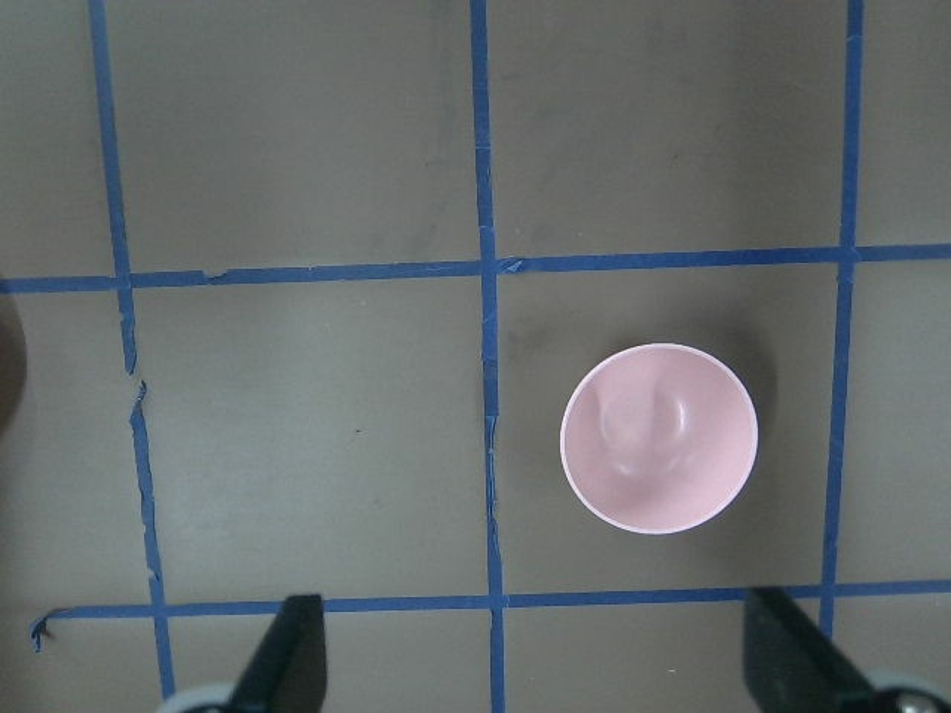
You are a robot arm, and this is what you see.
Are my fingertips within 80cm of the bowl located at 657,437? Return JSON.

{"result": true}

